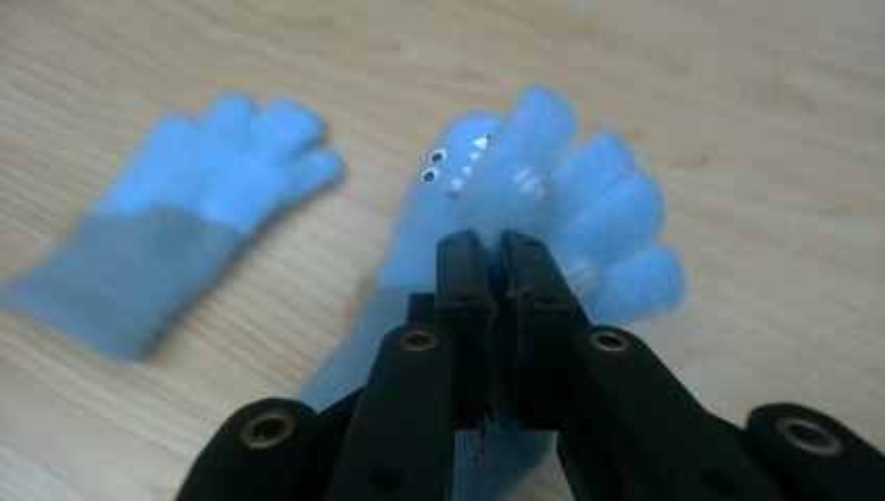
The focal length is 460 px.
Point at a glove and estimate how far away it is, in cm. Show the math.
Location: (197, 209)
Edge pixels: (55, 325), (298, 105)
Span in the image = √((298 − 55)² + (325 − 105)²) = 328 px
Real span ≈ 12.8 cm
Distance = focal length × real span ÷ span in the image = 460 × 12.8 ÷ 328 = 18.0 cm
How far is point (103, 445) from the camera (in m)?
0.15
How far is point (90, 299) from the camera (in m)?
0.16
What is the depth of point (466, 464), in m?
0.09
